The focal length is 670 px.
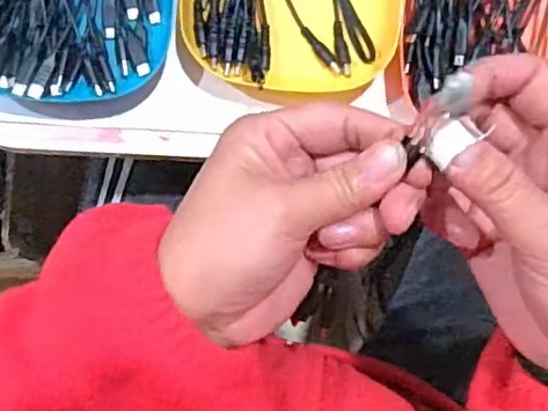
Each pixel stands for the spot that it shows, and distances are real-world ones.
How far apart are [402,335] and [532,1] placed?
0.843 ft

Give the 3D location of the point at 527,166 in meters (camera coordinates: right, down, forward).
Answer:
(0.101, -0.017, 0.286)

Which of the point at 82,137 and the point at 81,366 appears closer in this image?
the point at 81,366

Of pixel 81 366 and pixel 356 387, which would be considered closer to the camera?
pixel 81 366

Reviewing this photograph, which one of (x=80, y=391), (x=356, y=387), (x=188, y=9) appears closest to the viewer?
(x=80, y=391)

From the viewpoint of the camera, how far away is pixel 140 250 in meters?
0.270

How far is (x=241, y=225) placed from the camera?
0.260 metres

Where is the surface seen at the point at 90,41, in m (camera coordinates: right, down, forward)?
(-0.119, -0.106, 0.412)

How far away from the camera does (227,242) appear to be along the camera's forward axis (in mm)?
259

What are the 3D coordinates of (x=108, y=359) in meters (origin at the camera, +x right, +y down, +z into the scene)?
(-0.064, 0.059, 0.256)

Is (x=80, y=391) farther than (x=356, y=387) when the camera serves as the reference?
No

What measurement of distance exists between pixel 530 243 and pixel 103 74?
0.879 ft

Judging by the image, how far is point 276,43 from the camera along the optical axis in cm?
43.3

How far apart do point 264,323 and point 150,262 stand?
58mm

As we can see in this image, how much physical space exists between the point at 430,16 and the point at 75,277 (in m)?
0.276

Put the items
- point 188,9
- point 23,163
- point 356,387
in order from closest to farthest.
point 356,387 < point 188,9 < point 23,163

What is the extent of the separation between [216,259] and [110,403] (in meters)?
0.067

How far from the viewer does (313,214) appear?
0.876ft

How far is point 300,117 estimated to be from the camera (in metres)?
0.282

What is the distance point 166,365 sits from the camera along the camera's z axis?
0.255 m

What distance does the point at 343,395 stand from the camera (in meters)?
0.367

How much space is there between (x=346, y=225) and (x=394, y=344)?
0.286 m

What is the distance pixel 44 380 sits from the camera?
0.266 meters
